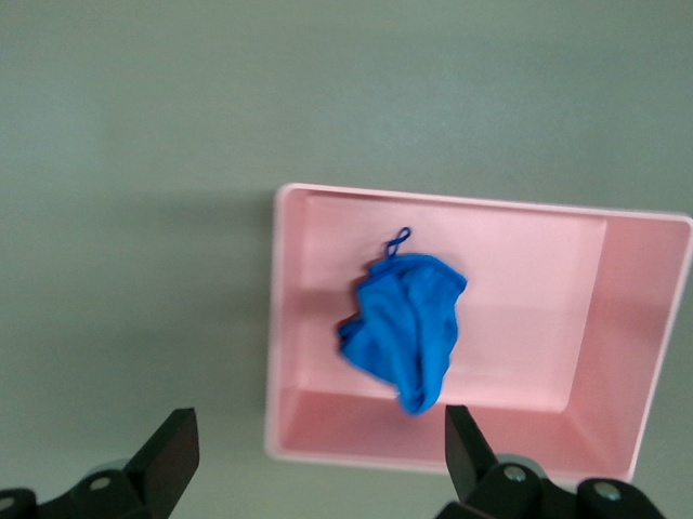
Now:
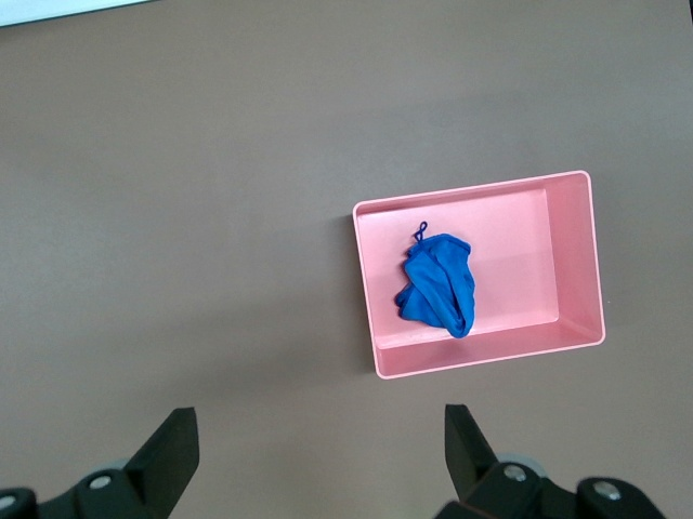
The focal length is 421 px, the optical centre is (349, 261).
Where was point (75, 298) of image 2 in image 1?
out of view
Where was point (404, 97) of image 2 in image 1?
[424, 18]
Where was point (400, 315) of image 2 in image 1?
[338, 351]
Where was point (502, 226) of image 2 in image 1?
[524, 261]
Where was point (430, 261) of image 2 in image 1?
[398, 292]
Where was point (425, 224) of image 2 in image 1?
[407, 231]
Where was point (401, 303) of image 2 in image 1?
[343, 337]
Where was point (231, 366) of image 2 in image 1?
[92, 361]
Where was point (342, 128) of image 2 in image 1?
[313, 48]
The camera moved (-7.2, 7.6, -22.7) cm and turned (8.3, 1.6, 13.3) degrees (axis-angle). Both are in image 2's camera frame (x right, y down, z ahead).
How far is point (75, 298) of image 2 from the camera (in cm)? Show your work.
Same point in image 1: out of view, so can't triangulate
Depth by eye ≈ 63.9 cm
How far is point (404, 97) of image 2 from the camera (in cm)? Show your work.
Same point in image 1: (424, 18)
Lens distortion: small
Corrected for the turn = (424, 18) rotated by (-8.3, -1.6, -13.3) degrees = (360, 85)
Shift in x = 360 − 404 = -44 px
Pixels from centre = 360 − 349 = 11 px
Depth = (focal length × move right − pixels from centre × move ahead) / shift = (421 × (-7.2) − 11 × (-22.7)) / (-44) = (-3031.2 − (-249.7)) / (-44) = -2781.5 / (-44) = 63.2 cm
